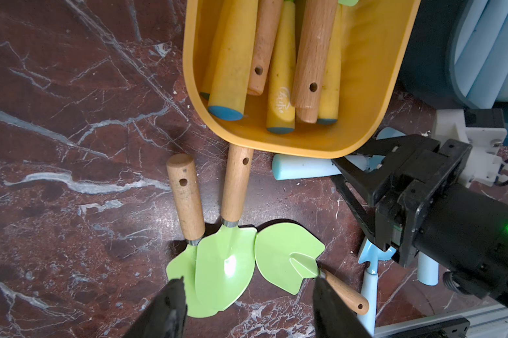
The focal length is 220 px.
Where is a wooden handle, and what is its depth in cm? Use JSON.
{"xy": [180, 164], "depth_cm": 17.8}
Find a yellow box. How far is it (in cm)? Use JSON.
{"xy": [378, 23], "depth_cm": 19.3}
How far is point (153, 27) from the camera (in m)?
0.178
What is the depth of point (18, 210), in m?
0.184
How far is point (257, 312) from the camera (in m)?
0.290
